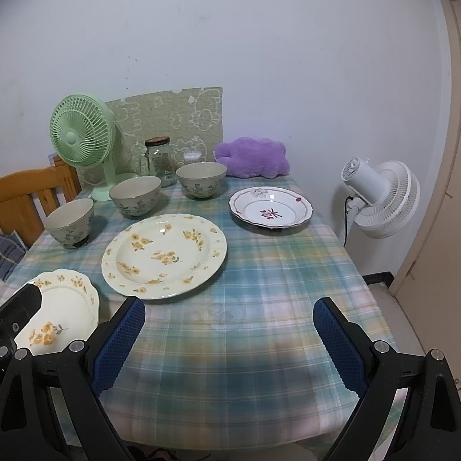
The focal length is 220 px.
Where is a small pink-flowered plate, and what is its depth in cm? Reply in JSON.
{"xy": [269, 207], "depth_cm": 50.1}
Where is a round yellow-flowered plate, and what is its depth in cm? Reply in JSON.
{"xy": [162, 256], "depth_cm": 37.1}
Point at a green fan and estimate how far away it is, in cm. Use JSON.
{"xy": [81, 121], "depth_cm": 40.1}
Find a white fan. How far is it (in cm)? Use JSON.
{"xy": [386, 189], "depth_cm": 57.6}
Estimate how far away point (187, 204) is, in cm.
53.1
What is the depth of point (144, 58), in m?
0.492
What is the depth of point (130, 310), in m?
0.094
